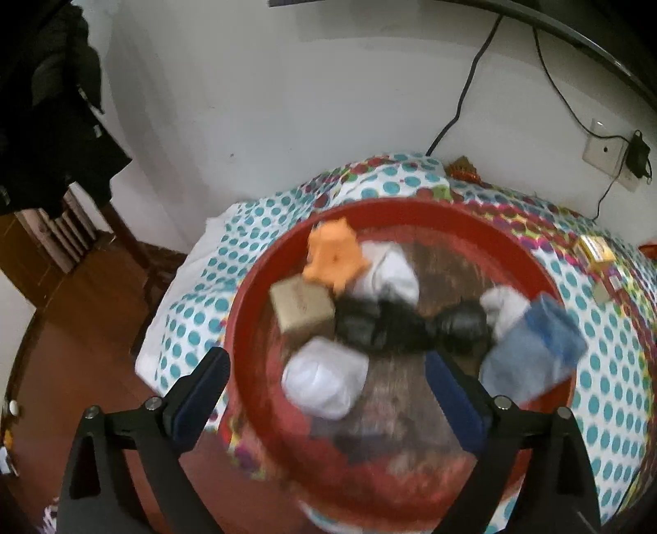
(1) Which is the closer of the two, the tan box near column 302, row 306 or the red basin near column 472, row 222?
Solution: The tan box.
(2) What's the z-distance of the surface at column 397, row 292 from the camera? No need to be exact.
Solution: 199 mm.
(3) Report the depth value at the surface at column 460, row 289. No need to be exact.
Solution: 242 mm.
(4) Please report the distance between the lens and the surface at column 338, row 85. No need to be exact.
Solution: 340 mm.
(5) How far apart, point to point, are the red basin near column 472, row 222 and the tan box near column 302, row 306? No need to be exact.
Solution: 221 mm.
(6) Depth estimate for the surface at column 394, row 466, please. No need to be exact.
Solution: 150 mm.
